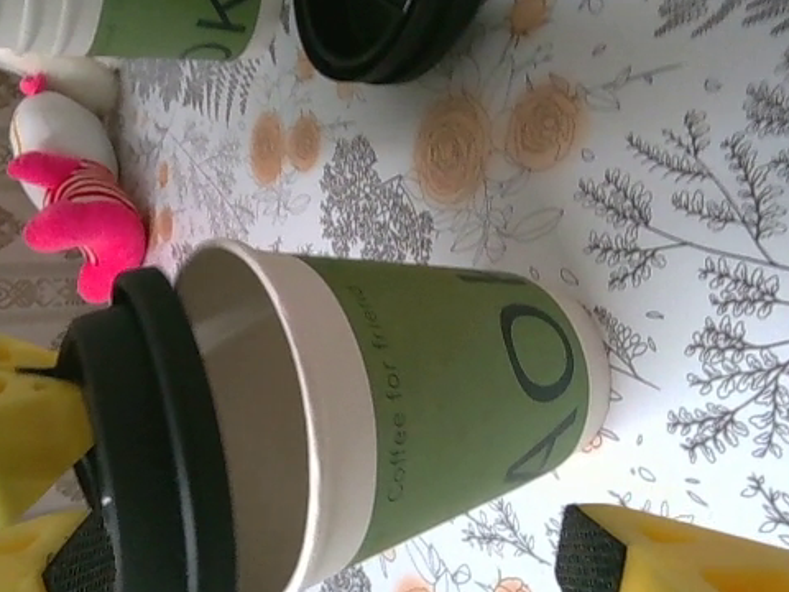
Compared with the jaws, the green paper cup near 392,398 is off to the right.
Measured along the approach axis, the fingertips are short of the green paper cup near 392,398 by 4.0 centimetres.
